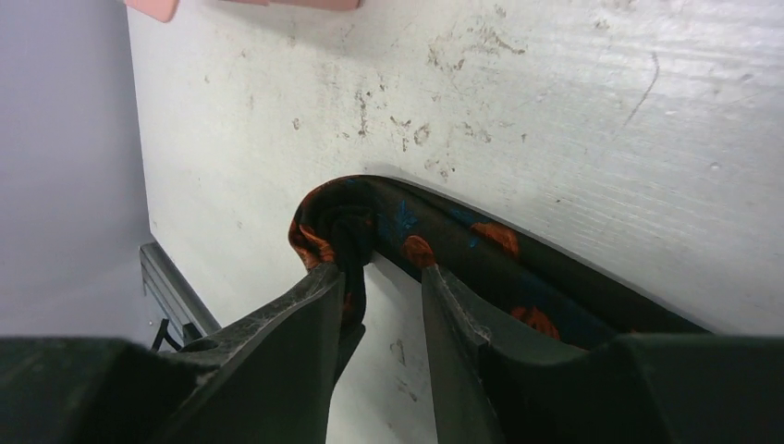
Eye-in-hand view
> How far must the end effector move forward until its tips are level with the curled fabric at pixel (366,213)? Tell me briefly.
Roughly 1.6 inches ahead of the tips.
